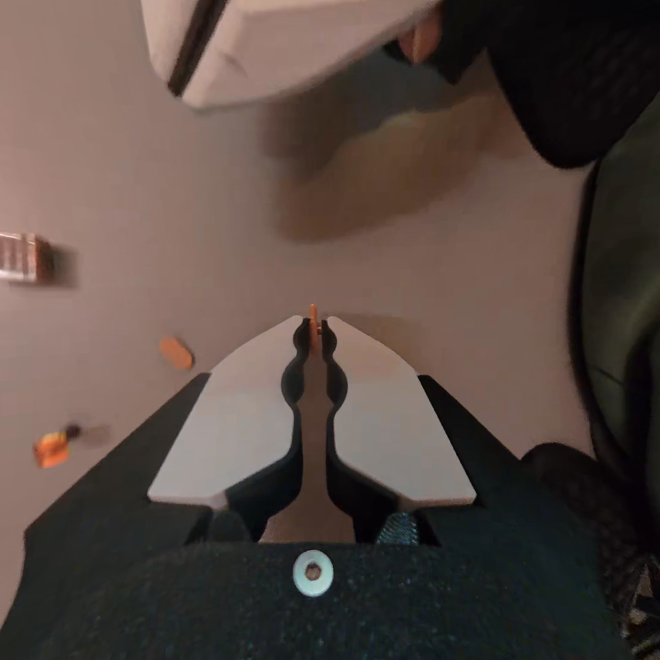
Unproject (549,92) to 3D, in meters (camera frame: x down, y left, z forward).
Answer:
(-0.139, -0.128, 0.206)

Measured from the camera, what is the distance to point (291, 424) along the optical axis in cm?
7.7

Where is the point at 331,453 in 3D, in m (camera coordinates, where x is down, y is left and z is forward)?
(0.027, 0.000, 0.072)

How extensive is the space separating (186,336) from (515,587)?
0.460 feet

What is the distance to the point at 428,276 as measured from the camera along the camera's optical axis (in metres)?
0.199

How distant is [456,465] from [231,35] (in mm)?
93

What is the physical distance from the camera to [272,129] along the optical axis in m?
0.160

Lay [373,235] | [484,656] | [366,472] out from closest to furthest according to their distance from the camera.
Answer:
1. [484,656]
2. [366,472]
3. [373,235]

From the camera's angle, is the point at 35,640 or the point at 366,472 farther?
the point at 366,472

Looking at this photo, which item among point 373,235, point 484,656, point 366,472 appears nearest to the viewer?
point 484,656

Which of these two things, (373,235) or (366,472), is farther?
(373,235)

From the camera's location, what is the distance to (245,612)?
4.3 centimetres

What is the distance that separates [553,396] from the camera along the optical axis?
0.246 metres

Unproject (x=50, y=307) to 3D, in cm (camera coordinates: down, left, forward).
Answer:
(-0.9, 11.1, 12.8)

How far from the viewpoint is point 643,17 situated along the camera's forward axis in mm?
230

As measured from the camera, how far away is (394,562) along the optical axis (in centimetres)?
4.9

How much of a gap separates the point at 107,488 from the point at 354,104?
0.193 metres

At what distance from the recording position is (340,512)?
7.17 inches

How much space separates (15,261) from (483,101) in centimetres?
24.9

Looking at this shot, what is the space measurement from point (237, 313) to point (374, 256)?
80 millimetres

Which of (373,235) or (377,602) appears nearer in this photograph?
(377,602)

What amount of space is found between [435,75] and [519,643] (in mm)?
241

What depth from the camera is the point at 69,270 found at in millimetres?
130
